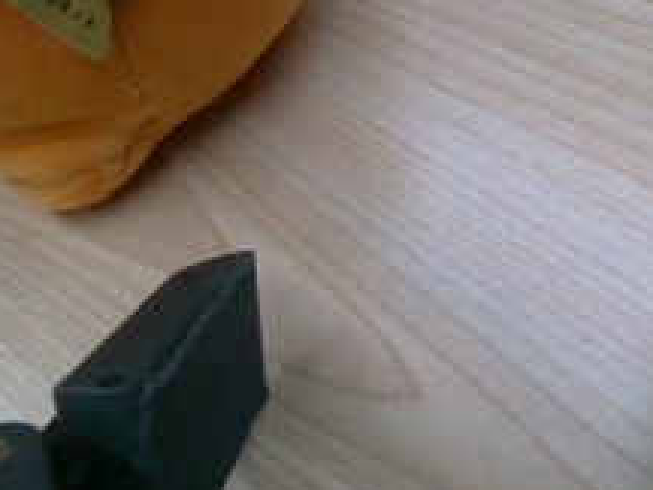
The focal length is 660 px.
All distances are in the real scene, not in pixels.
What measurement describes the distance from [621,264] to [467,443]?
0.137 ft

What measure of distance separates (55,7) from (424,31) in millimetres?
80

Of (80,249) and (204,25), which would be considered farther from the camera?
(80,249)

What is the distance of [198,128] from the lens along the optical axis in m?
0.138

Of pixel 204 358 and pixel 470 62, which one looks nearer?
pixel 204 358

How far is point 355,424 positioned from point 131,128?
0.061 m

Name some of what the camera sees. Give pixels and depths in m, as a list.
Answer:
- orange plush toy [28,16]: 0.085 m

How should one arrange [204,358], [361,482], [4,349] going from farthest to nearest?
[4,349]
[361,482]
[204,358]

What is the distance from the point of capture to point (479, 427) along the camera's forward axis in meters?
0.100

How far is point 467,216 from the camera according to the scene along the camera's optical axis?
119 mm

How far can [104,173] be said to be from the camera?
0.392ft

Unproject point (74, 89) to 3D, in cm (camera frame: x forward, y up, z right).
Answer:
(10.2, 2.3, -3.6)

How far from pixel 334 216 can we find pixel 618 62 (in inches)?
2.74

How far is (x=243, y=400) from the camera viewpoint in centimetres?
8.7

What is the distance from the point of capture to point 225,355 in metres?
0.080

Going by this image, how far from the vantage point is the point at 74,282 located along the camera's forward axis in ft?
0.407

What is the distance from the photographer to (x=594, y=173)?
0.391ft

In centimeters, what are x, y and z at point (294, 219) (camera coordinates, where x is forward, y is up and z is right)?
(12.4, 0.5, -0.5)
